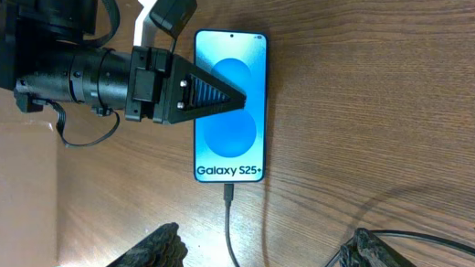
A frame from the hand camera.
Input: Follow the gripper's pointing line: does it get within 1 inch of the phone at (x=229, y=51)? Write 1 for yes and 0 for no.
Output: 0
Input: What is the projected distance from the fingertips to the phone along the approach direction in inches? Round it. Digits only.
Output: 10
